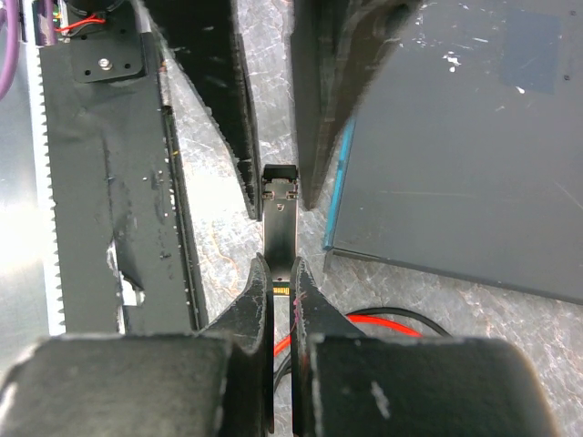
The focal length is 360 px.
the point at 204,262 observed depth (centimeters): 33.7
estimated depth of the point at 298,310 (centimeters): 9.2
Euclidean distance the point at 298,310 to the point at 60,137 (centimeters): 36.2
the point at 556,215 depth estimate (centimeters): 30.3
